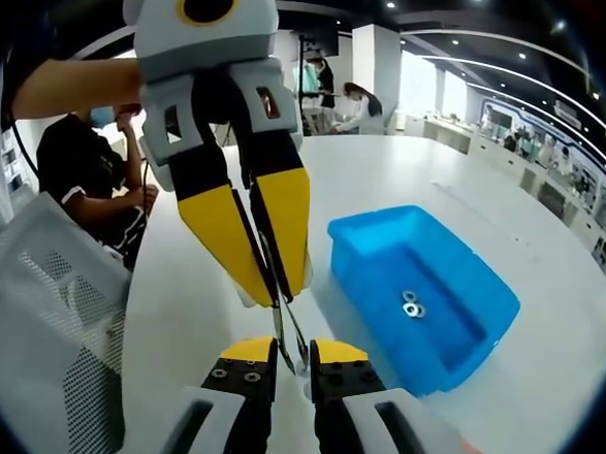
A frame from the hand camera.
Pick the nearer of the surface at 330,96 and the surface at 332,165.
The surface at 332,165.
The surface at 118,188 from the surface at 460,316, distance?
40.5 inches.
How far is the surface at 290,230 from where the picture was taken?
3.1 inches.
